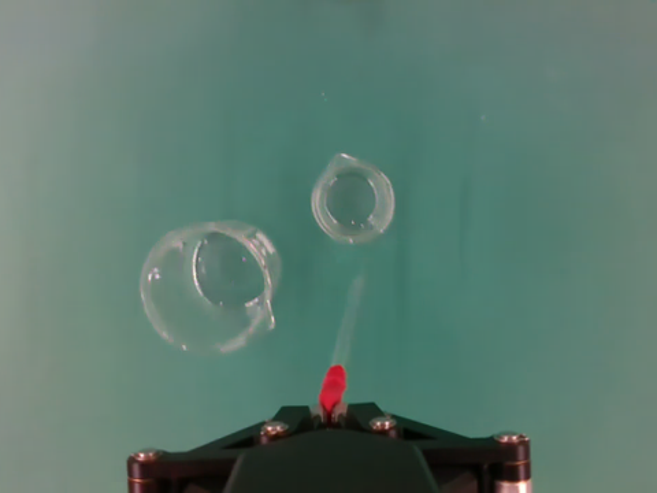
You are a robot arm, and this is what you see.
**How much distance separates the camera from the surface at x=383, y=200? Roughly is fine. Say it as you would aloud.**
Fifty centimetres.

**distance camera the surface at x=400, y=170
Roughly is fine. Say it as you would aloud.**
Fifty centimetres.

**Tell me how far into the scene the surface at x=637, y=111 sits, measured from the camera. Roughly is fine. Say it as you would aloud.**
Forty-nine centimetres.

